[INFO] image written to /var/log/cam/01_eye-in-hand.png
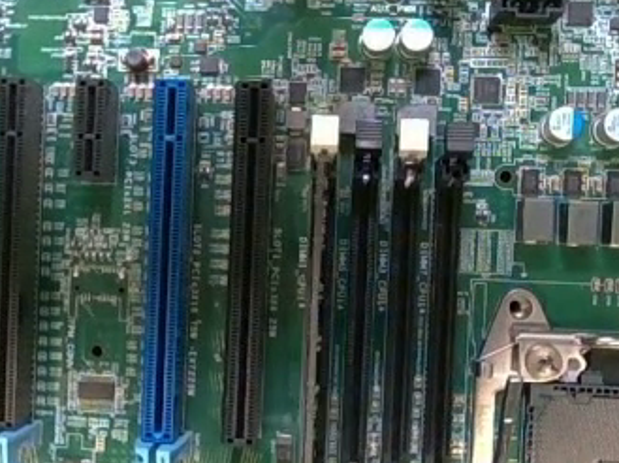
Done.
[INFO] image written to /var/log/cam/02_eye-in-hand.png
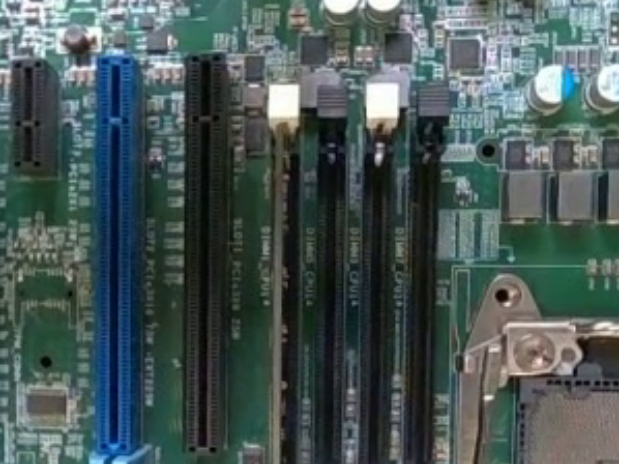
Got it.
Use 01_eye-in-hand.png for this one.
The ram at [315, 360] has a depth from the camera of 7.3 inches.
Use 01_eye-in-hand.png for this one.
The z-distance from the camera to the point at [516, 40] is 7.5 inches.
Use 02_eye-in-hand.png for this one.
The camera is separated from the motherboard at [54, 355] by 7.5 inches.
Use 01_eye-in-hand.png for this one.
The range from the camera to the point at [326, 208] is 7.3 inches.
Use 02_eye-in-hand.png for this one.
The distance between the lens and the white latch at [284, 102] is 6.9 inches.
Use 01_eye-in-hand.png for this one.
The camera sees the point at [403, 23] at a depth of 7.5 inches.
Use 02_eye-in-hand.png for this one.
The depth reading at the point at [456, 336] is 7.4 inches.
